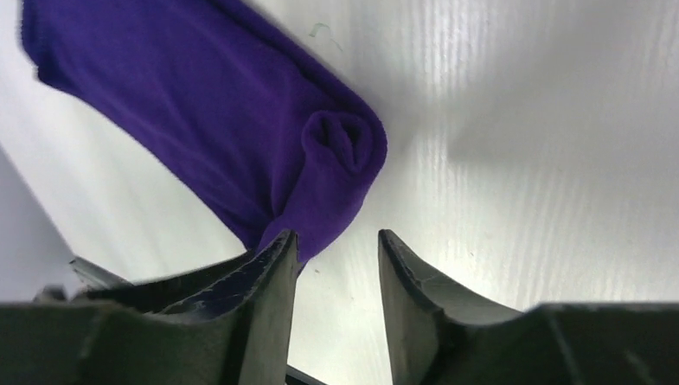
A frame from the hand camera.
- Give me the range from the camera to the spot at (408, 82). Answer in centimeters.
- Around 15.5 cm.
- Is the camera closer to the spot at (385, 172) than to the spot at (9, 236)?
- Yes.
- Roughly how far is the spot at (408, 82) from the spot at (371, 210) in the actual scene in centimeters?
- ~7.5 cm
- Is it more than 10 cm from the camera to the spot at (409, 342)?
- No.
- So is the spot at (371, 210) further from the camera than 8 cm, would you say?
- Yes.
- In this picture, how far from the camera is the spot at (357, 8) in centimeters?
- Roughly 15.1 cm.
